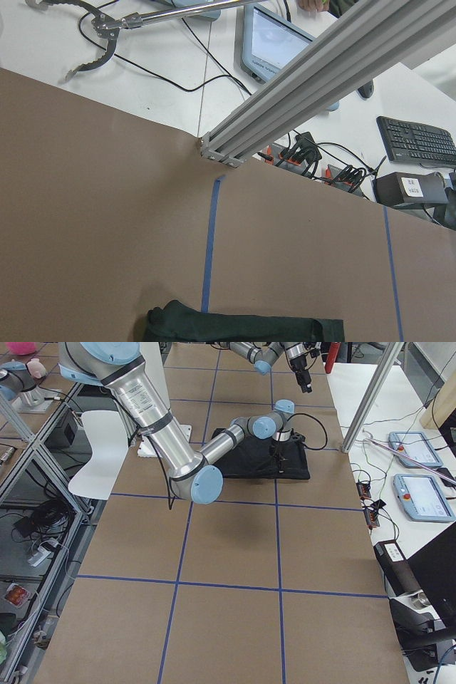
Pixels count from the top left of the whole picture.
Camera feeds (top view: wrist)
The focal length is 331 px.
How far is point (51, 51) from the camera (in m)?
0.527
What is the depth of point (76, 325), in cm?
33.3
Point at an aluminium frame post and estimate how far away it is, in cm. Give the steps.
Pixel: (320, 79)
Edges: (309, 45), (341, 97)
Apparent span = √((341 − 309)² + (97 − 45)²) = 61 px
Real span ≈ 6.3 cm
Distance from the camera = focal length × real span / apparent span = 331 × 6.3 / 61 = 34.2 cm
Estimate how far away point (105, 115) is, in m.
0.425
